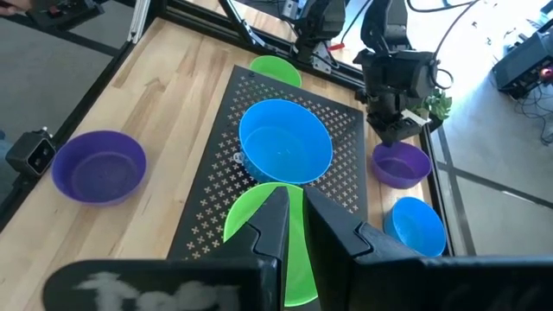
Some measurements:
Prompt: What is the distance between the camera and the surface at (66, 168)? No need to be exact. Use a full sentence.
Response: Looking through the camera, the surface at (66, 168) is about 0.40 metres away.

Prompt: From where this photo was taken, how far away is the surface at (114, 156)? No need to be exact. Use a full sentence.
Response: Along the camera's viewing axis, the surface at (114, 156) is 0.45 metres out.

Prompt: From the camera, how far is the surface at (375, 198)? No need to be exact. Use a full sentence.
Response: In camera coordinates, the surface at (375, 198) has a depth of 0.59 metres.

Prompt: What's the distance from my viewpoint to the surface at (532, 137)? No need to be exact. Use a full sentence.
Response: The camera is separated from the surface at (532, 137) by 2.76 metres.

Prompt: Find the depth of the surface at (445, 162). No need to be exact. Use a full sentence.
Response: The surface at (445, 162) has a depth from the camera of 2.11 metres.

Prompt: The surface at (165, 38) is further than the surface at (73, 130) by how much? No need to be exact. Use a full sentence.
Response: The additional distance from the camera to the surface at (165, 38), beyond the surface at (73, 130), is 0.17 metres.

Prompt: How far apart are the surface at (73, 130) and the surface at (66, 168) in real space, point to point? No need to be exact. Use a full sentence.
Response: The segment joining the surface at (73, 130) and the surface at (66, 168) has a length of 0.08 metres.

